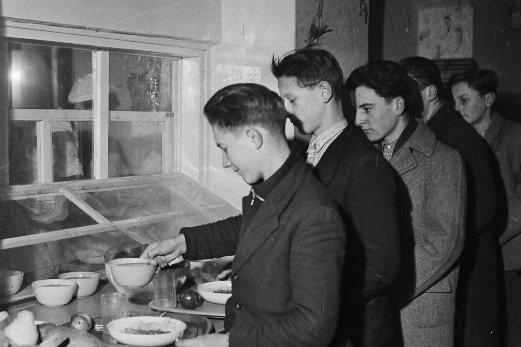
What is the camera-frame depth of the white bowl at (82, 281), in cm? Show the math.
Edges: (58, 277), (99, 277)
Real size parallel to the image plane ≈ 15.6 cm
Size in the image = 99 - 58 = 41 px
Focal length ≈ 730 px
Depth = focal length × real size / size in the image = 730 × 15.6 / 41 = 277.8 cm
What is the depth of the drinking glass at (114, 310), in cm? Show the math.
Edges: (104, 293), (108, 334)
Real size parallel to the image plane ≈ 13.2 cm
Size in the image = √((108 - 104)² + (334 - 293)²) = 41 px
Depth = focal length × real size / size in the image = 730 × 13.2 / 41 = 235.0 cm
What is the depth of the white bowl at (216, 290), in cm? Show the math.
Edges: (198, 292), (231, 292)
Real size parallel to the image plane ≈ 12.2 cm
Size in the image = 231 - 198 = 33 px
Depth = focal length × real size / size in the image = 730 × 12.2 / 33 = 269.9 cm
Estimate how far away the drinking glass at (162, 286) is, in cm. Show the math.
Edges: (163, 270), (165, 307)
Real size parallel to the image plane ≈ 12.9 cm
Size in the image = √((165 - 163)² + (307 - 270)²) = 37 px
Depth = focal length × real size / size in the image = 730 × 12.9 / 37 = 254.5 cm
